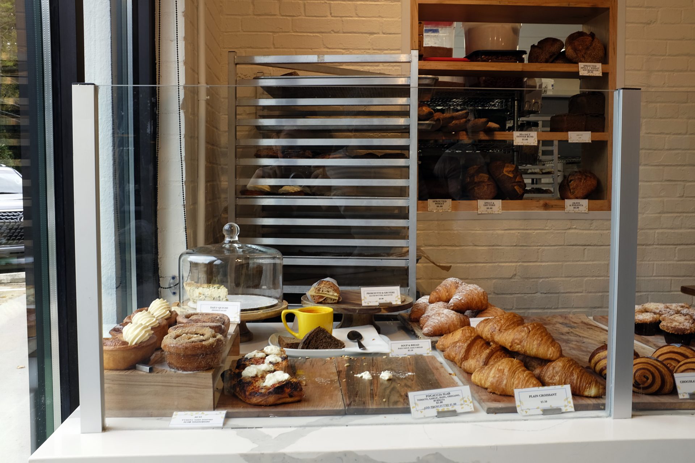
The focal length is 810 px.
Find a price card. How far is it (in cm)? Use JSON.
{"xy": [440, 401], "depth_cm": 163.4}
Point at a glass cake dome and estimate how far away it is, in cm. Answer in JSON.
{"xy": [231, 274], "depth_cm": 184.2}
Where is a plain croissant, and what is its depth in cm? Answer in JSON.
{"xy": [520, 336], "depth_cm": 171.7}
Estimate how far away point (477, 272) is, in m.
1.841
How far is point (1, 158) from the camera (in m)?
1.605
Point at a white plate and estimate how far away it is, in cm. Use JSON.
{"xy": [319, 352], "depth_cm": 186.4}
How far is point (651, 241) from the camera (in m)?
1.628
